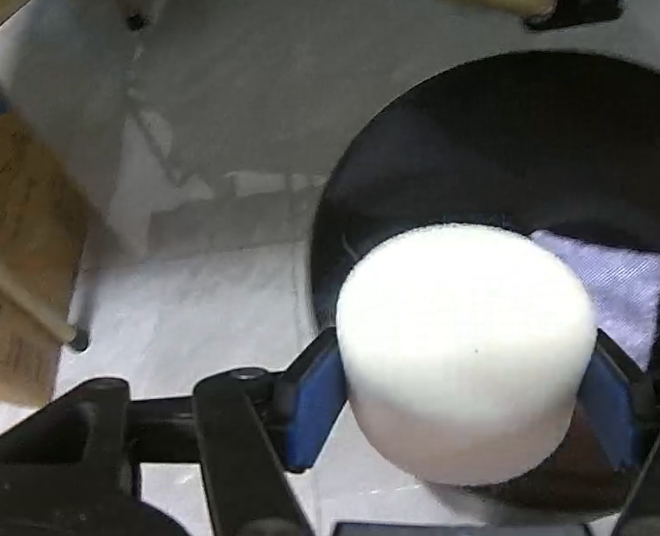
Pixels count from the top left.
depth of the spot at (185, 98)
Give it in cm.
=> It's about 72.4 centimeters away.
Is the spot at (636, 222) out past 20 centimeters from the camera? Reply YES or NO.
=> YES
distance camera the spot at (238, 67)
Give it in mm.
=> Its depth is about 730 millimeters.
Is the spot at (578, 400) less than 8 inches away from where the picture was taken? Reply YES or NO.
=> YES
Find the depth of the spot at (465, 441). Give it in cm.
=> It's roughly 12.7 centimeters from the lens.
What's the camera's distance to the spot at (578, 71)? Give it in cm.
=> The camera is 30.8 centimeters from the spot at (578, 71).
